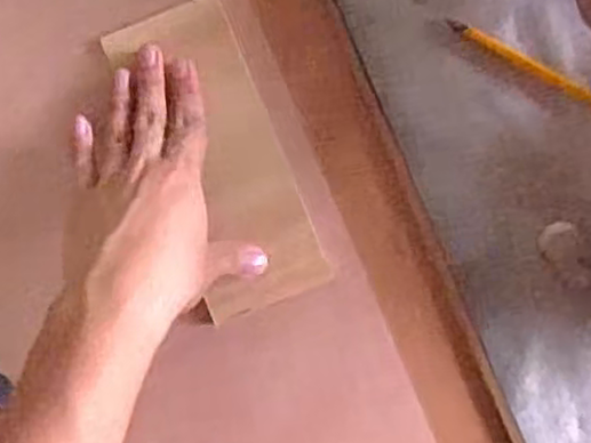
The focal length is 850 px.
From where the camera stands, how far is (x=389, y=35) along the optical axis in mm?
534

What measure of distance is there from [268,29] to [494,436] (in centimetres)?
27.5

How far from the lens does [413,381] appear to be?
51.3 cm

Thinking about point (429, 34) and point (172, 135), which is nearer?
point (172, 135)

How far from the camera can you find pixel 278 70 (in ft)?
1.662

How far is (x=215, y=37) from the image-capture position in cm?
50.7

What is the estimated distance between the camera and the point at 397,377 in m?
0.515

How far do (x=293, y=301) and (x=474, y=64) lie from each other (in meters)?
0.186

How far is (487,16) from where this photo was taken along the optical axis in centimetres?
53.8

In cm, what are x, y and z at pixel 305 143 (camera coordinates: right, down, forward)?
(0.5, -4.7, 50.7)

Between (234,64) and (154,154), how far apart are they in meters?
0.082

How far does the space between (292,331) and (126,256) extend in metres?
0.145

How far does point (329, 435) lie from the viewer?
51.5 centimetres

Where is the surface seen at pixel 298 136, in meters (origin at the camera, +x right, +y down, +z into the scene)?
(0.001, -0.051, 0.507)

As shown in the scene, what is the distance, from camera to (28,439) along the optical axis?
1.123 feet

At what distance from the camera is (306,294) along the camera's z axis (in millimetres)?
509

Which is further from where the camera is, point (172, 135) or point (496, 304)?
point (496, 304)

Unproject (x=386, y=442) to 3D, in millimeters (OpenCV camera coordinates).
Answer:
(53, 131, 516)

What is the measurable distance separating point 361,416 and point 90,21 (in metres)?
0.290

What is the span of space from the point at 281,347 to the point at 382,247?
84 mm
